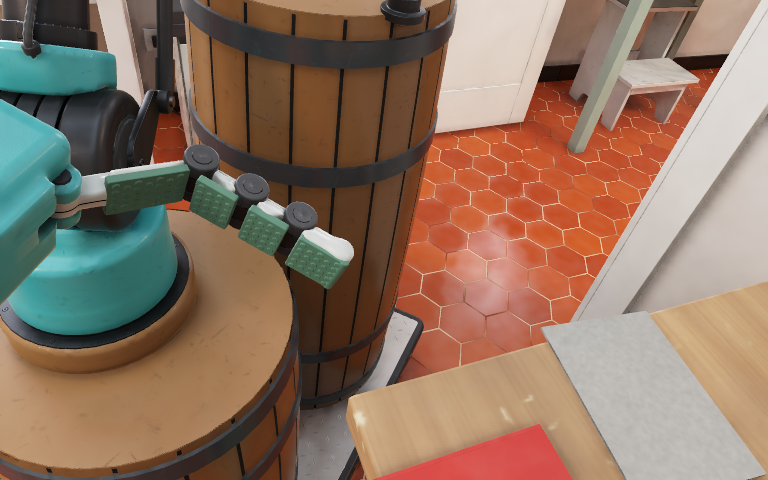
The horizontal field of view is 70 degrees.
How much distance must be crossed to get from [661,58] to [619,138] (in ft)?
1.54

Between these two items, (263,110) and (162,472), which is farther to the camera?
(263,110)

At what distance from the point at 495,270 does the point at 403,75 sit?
120.4cm

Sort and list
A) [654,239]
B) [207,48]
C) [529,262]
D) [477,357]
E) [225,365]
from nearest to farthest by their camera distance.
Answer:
[225,365]
[207,48]
[654,239]
[477,357]
[529,262]

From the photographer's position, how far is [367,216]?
0.81 m

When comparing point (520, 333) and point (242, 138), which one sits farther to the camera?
point (520, 333)

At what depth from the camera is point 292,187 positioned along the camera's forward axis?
0.74 m

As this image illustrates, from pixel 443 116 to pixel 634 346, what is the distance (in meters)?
1.88

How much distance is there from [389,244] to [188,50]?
1.348ft

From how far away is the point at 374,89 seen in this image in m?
0.67

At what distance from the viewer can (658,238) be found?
893mm

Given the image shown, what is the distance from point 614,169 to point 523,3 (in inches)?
31.04

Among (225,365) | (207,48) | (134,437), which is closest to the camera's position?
(134,437)

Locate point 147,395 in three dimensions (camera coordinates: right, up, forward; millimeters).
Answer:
(-239, -157, 552)

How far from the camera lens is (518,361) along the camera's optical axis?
46.8 cm

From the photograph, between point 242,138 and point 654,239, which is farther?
point 654,239

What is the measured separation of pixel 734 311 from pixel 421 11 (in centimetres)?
45.6

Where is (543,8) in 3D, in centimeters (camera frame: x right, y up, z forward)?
(61.2, 88.8, 209.9)

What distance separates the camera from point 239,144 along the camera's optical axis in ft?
2.38

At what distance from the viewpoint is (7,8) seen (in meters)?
0.43

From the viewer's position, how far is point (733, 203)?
779 millimetres

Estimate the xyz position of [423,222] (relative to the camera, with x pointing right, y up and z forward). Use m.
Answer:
(0.138, 0.061, 1.916)

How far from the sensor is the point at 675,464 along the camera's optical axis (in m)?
0.42
